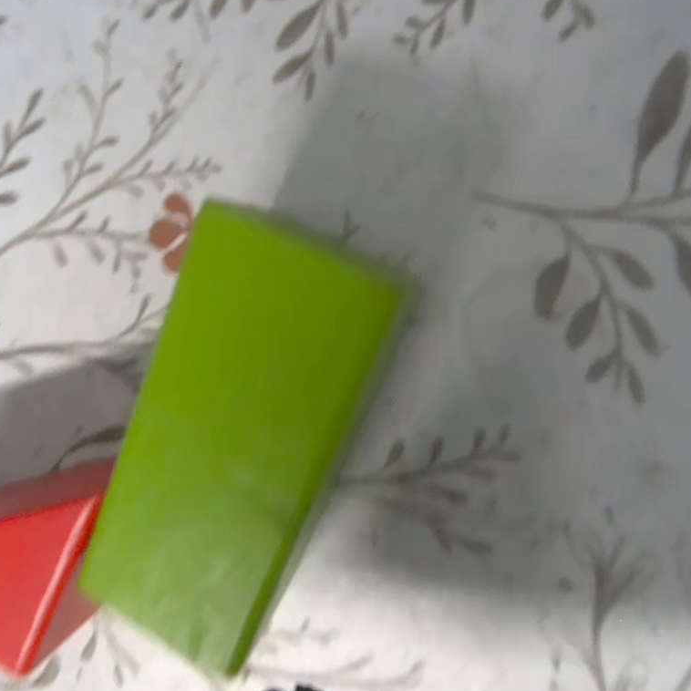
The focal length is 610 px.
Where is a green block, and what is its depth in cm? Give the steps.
Pixel: (285, 314)
Edges: (138, 400), (331, 480)
Apparent span = √((331 - 138)² + (480 - 400)²) = 209 px
Physical span ≈ 3.0 cm
Depth = focal length × physical span / apparent span = 610 × 3.0 / 209 = 8.8 cm
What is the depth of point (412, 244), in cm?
10.3
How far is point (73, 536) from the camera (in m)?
0.099
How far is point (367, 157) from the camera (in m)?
0.102
